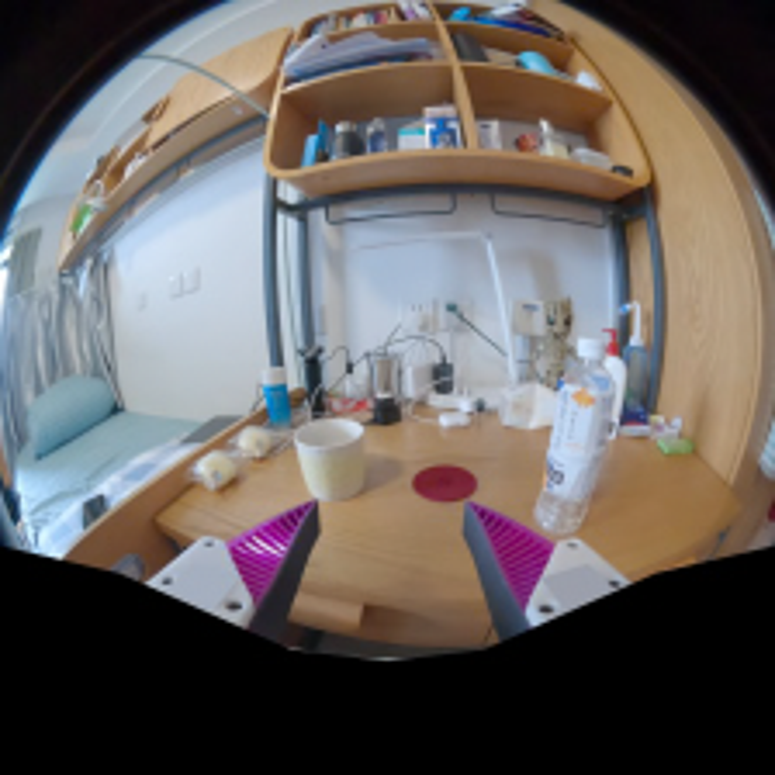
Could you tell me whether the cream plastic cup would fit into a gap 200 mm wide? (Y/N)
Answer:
Y
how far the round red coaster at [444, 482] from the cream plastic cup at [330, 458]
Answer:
159 mm
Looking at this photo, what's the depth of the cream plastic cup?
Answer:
342 mm
